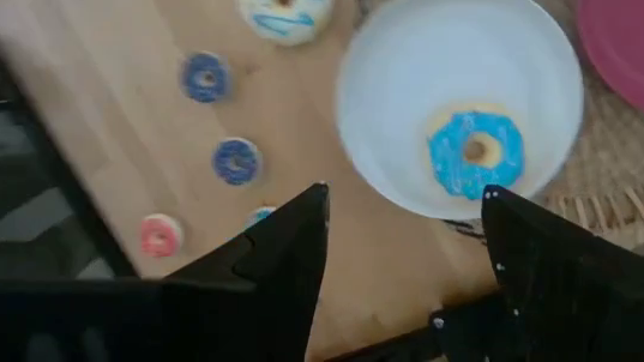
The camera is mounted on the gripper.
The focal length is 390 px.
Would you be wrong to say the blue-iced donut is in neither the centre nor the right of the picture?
yes
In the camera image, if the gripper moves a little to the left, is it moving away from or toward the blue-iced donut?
away from
